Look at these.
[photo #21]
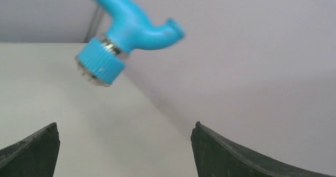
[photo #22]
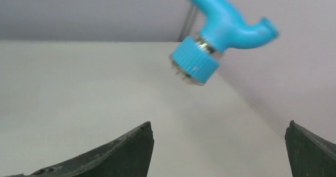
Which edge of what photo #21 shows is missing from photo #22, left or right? Right
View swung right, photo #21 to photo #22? No
